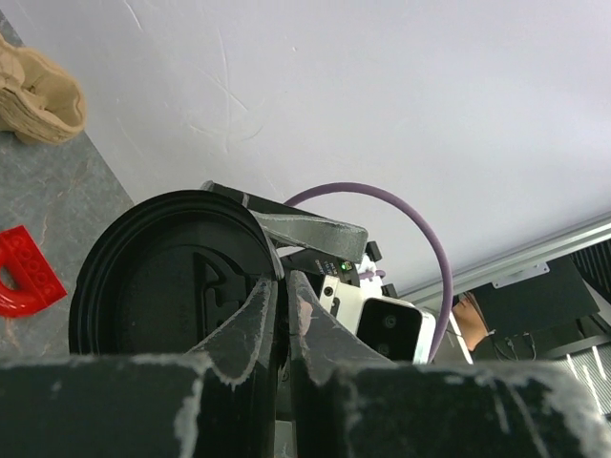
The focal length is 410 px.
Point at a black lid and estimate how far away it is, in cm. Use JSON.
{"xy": [179, 260], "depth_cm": 16.7}
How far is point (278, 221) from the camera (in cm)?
20.8
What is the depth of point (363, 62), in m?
0.65
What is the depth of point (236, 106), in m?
0.69
